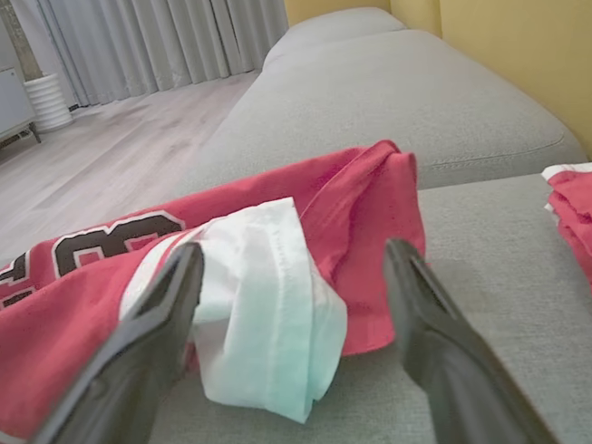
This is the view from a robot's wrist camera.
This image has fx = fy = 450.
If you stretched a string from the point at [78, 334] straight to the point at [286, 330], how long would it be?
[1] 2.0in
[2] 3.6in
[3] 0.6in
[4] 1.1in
2
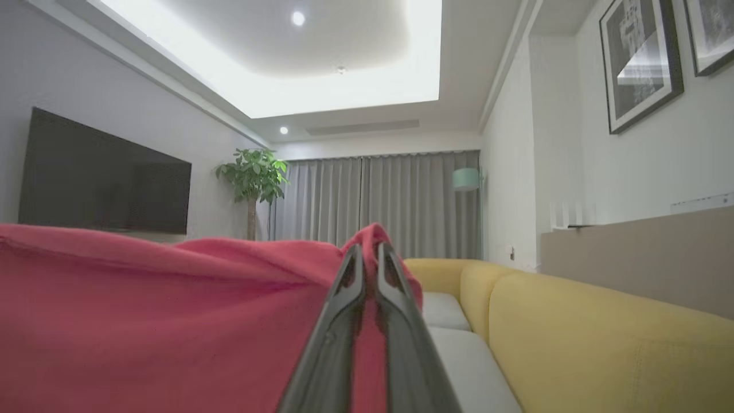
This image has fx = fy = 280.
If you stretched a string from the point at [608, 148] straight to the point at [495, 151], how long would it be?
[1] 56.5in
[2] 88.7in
1
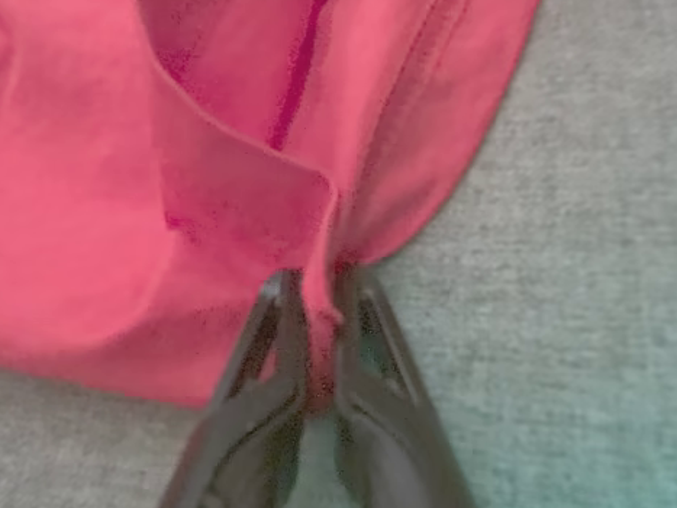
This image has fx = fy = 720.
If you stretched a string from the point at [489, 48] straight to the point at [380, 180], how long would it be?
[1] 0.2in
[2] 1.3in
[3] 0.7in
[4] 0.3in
2
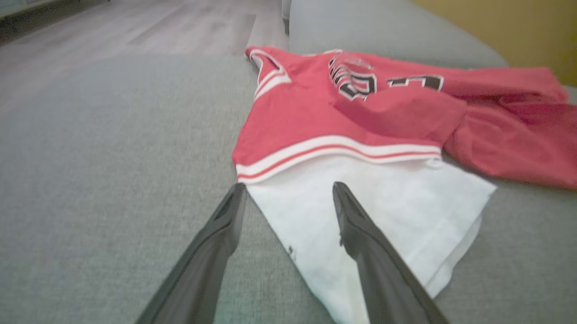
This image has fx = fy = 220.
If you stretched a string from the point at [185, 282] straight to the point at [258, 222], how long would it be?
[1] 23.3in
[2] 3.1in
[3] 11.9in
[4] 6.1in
2
